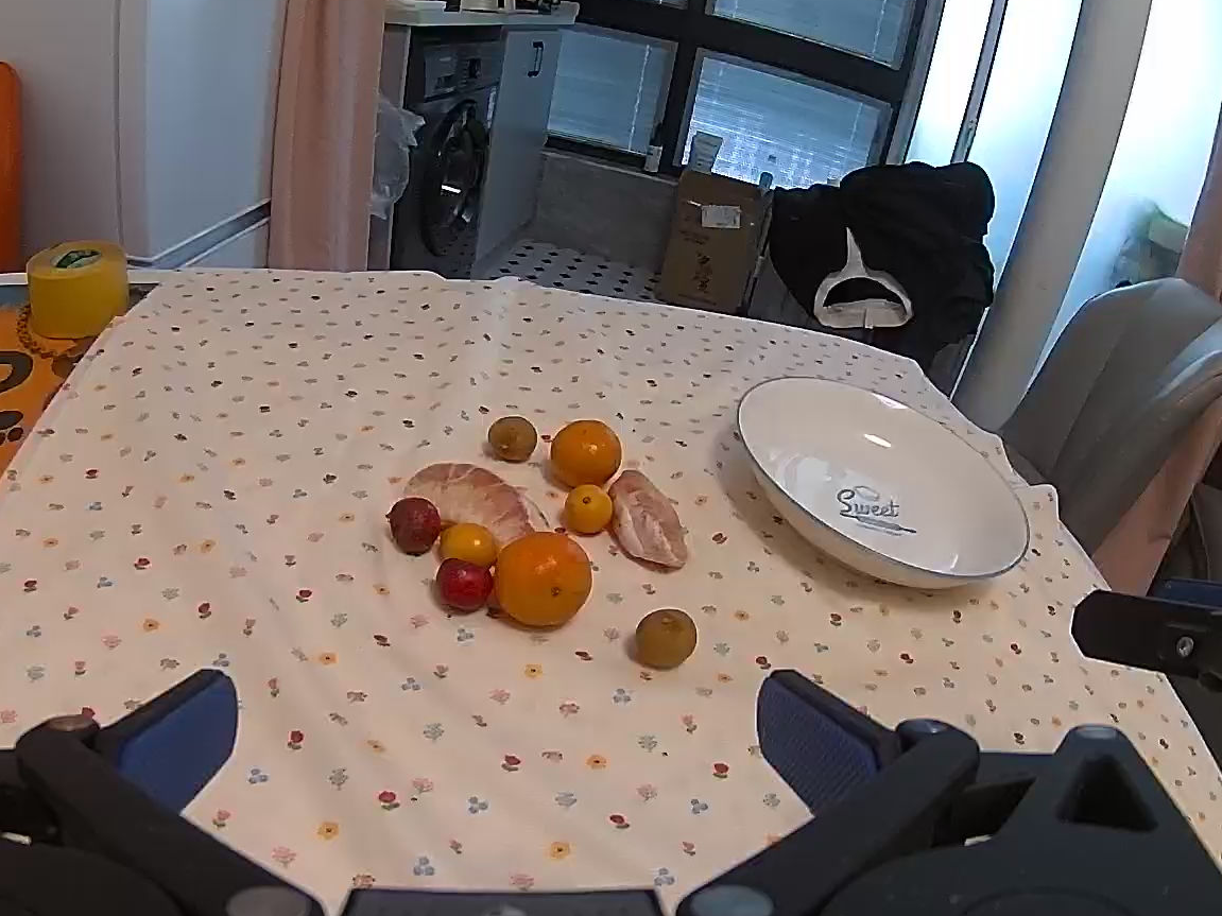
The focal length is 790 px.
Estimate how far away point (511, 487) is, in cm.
40.8
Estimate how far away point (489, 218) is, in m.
2.47
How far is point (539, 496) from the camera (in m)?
0.44
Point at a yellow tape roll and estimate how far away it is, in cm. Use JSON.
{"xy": [81, 286], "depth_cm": 50.3}
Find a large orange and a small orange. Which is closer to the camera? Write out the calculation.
Large orange: pixel (540, 573), depth ≈ 34.2 cm
Small orange: pixel (588, 448), depth ≈ 43.6 cm
Compare the depths: 34.2 < 43.6
Answer: large orange
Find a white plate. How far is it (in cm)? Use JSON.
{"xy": [882, 486], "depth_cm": 49.5}
